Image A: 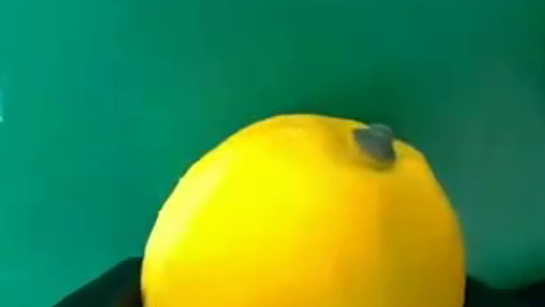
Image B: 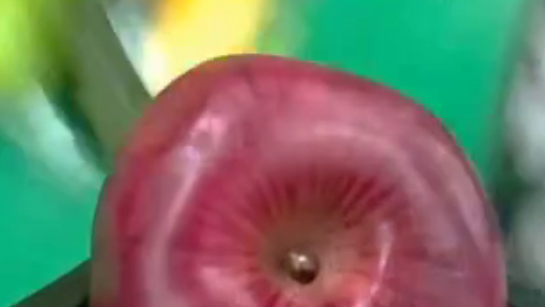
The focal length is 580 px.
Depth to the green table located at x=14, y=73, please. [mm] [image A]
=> 91
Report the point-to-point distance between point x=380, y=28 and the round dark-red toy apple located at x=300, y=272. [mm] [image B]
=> 392
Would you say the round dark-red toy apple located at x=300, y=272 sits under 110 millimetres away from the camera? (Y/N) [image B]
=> Y
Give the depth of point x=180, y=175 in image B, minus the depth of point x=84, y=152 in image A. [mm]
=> -28
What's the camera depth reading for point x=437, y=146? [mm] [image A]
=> 111
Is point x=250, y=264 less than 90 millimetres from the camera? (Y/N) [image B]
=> Y
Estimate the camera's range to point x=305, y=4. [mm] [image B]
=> 416
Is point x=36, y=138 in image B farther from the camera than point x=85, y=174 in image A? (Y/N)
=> Y
